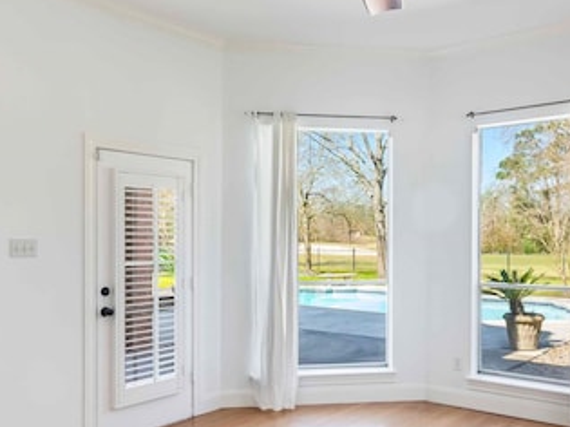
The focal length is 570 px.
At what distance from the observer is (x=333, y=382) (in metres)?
4.83

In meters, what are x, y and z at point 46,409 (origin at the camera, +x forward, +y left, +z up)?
(3.77, 1.52, -1.26)

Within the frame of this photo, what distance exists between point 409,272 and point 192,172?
2011 millimetres

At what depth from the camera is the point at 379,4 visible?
2.99 m

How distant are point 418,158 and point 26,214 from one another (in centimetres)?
307

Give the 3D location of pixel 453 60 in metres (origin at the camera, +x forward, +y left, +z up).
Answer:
(4.87, -1.45, 1.31)

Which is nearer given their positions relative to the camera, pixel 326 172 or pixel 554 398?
pixel 554 398

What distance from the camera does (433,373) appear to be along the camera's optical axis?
4.86m

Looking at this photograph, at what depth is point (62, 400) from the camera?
386cm

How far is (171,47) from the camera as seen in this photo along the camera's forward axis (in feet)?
15.1

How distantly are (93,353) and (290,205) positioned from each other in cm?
186

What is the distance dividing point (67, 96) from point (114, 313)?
4.94 ft

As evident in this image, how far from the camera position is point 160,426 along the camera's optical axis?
14.4 ft

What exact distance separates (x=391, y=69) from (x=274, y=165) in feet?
4.41

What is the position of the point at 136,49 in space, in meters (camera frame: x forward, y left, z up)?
(4.37, 1.08, 1.20)

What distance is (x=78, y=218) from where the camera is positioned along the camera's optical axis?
13.0 feet

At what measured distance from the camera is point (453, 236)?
479 cm

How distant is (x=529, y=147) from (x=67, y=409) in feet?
12.9

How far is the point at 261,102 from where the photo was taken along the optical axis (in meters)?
4.92
